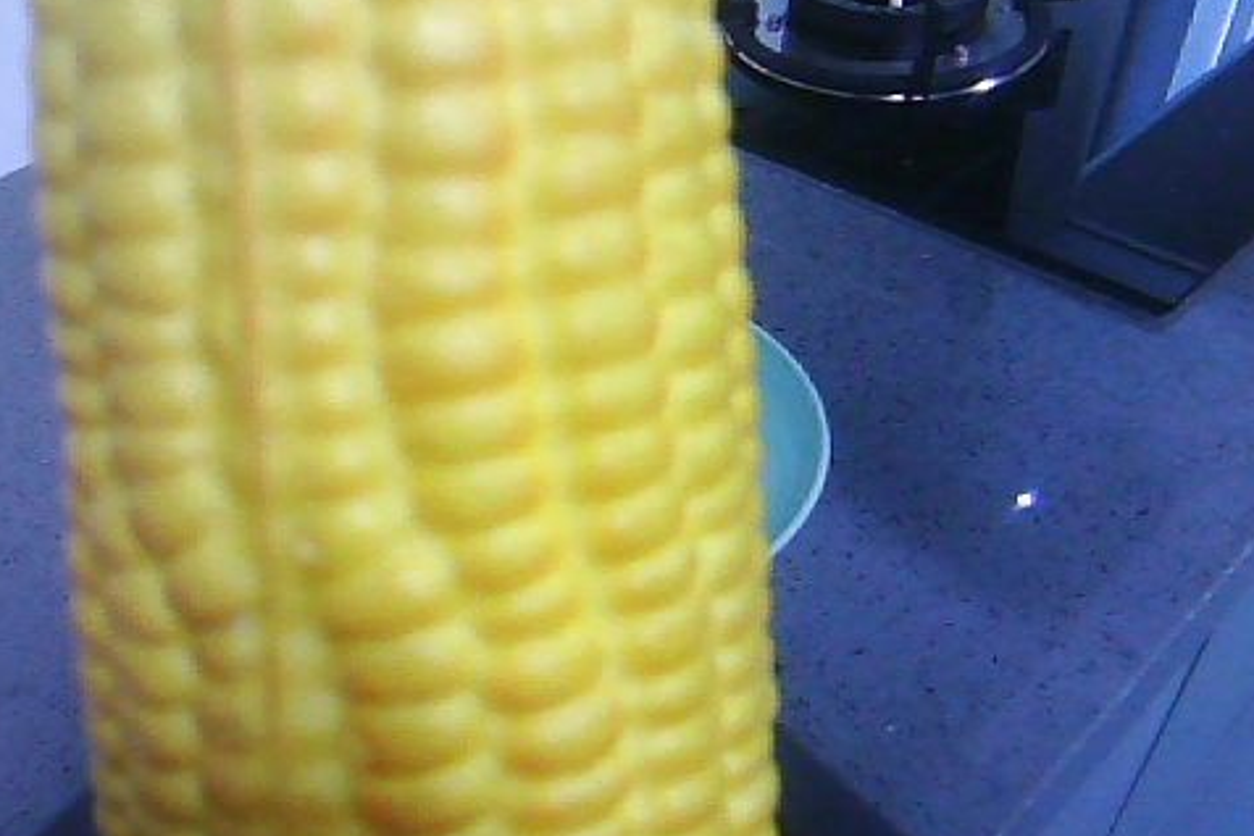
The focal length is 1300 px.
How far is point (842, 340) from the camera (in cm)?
62.2
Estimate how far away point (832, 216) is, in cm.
69.0
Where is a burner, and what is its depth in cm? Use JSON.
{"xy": [876, 17], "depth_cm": 75.0}
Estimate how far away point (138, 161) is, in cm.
7.1
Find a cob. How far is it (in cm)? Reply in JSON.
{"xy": [398, 279], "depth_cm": 7.0}
